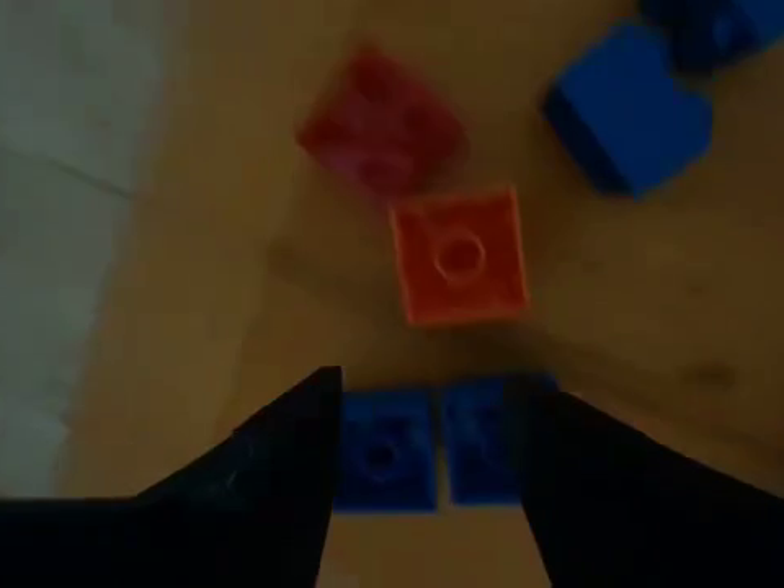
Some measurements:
Along where the gripper points, the separation between its tips and the blue brick at x=425, y=445 is 2.9 centimetres.
Relative to where the jaws point in the wrist view, the blue brick at x=425, y=445 is 3.6 centimetres down.
